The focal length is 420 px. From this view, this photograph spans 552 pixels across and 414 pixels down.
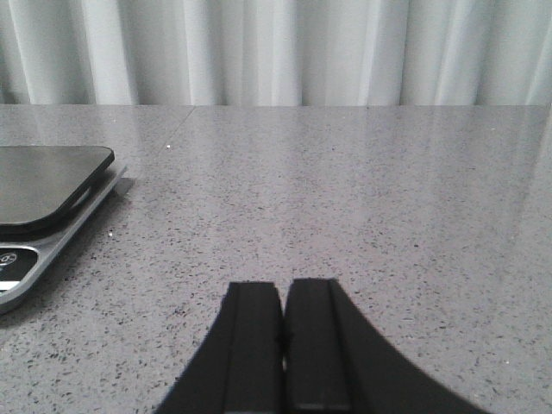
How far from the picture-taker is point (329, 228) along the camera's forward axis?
1.069 ft

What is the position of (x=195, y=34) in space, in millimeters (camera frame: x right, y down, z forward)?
(-116, -243, 640)

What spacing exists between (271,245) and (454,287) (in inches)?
4.80

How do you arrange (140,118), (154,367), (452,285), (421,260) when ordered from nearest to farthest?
1. (154,367)
2. (452,285)
3. (421,260)
4. (140,118)

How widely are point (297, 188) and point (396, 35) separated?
37.6 cm

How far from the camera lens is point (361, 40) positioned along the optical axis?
25.59 inches

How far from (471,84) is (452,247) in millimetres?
462

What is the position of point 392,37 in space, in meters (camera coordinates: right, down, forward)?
(0.178, -0.238, 0.639)

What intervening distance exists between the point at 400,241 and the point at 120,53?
0.534 metres

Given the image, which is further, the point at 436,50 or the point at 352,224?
the point at 436,50

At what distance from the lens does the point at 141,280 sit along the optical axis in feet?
0.881

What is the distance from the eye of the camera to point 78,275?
273 millimetres

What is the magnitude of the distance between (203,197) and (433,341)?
225mm

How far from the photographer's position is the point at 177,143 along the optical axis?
0.513 m

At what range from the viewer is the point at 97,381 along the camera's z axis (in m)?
0.200

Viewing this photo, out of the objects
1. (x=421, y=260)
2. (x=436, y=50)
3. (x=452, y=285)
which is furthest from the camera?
(x=436, y=50)

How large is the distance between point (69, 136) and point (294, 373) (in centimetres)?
53.8

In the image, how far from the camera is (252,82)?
684 millimetres

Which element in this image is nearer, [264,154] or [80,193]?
[80,193]

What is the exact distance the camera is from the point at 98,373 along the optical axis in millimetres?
204

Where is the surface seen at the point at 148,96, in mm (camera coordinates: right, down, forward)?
(-204, -166, 700)

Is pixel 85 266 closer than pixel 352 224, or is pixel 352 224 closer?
pixel 85 266

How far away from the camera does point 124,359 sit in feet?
0.695
